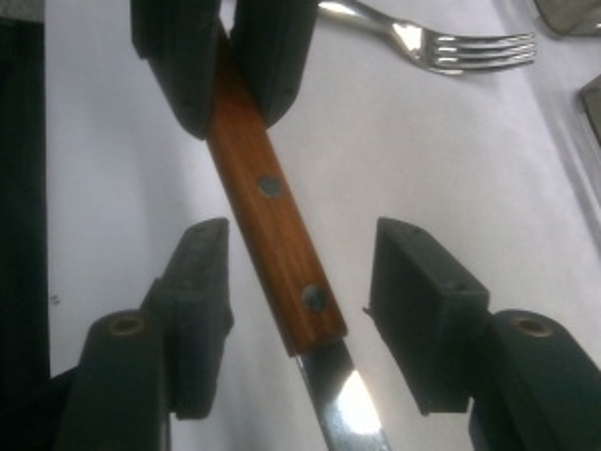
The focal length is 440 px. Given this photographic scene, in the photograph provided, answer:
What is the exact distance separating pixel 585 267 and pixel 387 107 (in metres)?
0.109

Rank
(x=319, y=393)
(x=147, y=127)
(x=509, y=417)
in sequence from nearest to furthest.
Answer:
1. (x=509, y=417)
2. (x=319, y=393)
3. (x=147, y=127)

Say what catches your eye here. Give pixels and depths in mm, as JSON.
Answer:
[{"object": "knife", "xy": [271, 209], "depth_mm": 97}]

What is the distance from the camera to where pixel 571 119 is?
224 mm

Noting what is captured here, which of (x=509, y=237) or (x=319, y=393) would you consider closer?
(x=319, y=393)

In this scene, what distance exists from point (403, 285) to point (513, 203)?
136 mm

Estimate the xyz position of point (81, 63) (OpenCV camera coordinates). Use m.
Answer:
(-0.083, -0.062, 0.158)

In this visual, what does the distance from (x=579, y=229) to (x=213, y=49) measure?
0.607 feet

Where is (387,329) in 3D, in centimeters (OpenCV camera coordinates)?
(1.8, 2.2, 9.3)

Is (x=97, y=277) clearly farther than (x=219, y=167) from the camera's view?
Yes

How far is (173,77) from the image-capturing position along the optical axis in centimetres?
9.2

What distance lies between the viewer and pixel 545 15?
0.237 meters

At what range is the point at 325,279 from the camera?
0.095 metres

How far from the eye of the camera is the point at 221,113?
0.104m

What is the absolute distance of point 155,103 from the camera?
16.2cm

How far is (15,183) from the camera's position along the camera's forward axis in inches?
6.91

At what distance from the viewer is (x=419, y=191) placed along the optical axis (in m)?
0.184
